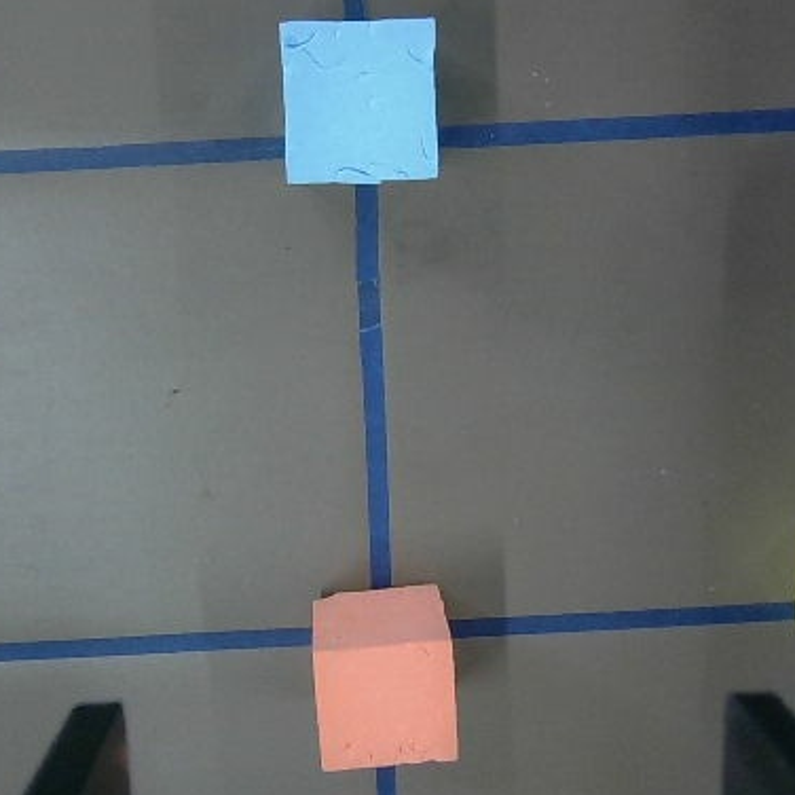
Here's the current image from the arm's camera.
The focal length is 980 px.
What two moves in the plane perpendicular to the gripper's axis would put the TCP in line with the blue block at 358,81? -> 0.008 m left and 0.141 m up
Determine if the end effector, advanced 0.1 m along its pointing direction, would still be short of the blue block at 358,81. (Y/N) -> Y
